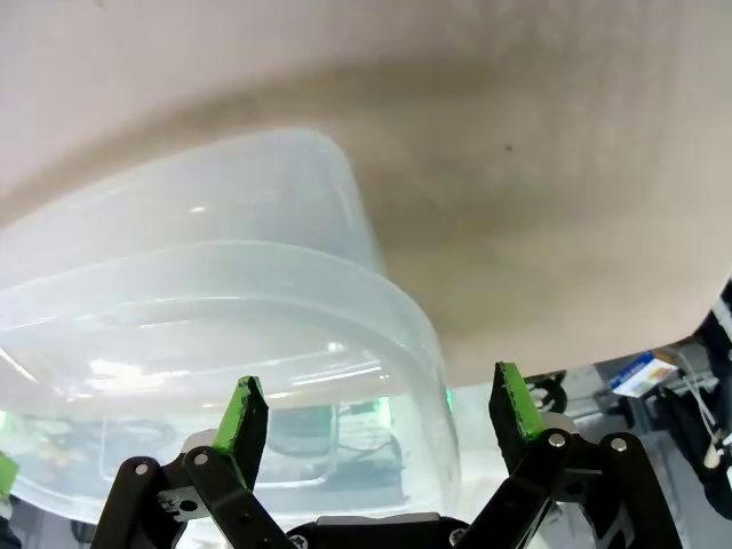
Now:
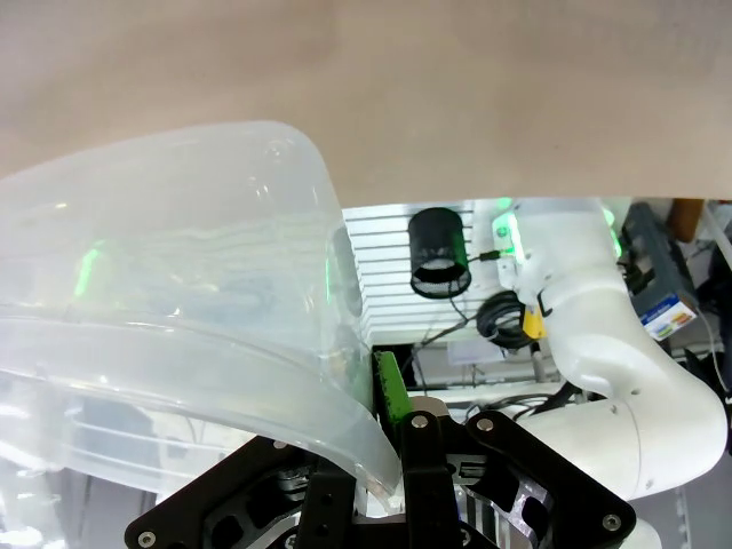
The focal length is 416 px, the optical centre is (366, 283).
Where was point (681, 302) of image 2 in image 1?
[656, 358]
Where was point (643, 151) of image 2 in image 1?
[488, 343]
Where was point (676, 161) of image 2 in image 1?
[555, 339]
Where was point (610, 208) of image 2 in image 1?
hidden
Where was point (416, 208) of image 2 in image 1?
hidden
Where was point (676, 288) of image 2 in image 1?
hidden
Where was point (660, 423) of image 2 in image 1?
out of view
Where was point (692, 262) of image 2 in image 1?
hidden
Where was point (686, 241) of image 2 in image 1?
hidden
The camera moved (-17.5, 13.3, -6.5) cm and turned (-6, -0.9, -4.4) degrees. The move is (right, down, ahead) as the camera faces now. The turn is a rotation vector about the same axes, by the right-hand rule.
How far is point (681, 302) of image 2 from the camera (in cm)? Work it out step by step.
In image 1: (656, 358)
Lens distortion: too large to triangulate
Depth by eye ≈ 118.4 cm
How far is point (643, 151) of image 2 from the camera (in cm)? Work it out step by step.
In image 1: (488, 343)
Lens distortion: too large to triangulate
Depth by eye ≈ 30.0 cm
